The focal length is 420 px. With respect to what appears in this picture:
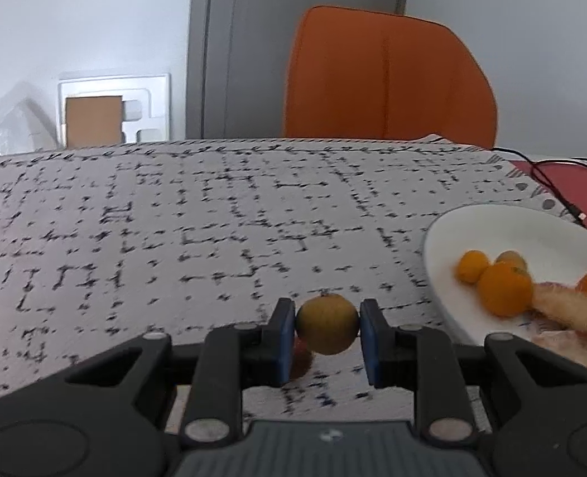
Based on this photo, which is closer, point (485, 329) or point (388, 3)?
point (485, 329)

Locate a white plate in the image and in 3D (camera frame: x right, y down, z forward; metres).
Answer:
(501,229), at (0.169, -0.006, 0.307)

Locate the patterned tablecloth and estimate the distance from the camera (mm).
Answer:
(139,240), 294 mm

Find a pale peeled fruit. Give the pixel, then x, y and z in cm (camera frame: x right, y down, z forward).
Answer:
(568, 307), at (17.7, 4.8, 22.4)

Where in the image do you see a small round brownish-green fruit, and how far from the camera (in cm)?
(327, 326), 12.9 cm

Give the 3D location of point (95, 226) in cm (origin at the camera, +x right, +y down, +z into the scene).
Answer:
(-15.7, -0.7, 30.1)

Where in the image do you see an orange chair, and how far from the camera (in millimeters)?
[390,78], 758 millimeters

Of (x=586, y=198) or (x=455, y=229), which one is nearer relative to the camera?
(x=455, y=229)

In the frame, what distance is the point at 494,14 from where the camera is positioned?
104.7 centimetres

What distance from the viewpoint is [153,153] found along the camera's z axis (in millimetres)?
420

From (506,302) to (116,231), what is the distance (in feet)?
0.930

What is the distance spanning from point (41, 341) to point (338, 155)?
1.171ft

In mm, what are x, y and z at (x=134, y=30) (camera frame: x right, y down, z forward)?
(-624, -775, 1360)

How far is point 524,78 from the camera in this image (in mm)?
989

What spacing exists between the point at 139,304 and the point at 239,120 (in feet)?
5.049

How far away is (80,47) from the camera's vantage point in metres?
1.334

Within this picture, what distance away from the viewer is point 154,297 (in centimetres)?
24.6

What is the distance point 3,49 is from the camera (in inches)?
48.25

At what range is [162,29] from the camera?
1387 millimetres

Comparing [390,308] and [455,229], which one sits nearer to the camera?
[390,308]

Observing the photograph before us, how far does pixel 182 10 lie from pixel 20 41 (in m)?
0.683

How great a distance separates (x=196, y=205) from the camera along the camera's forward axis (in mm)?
340
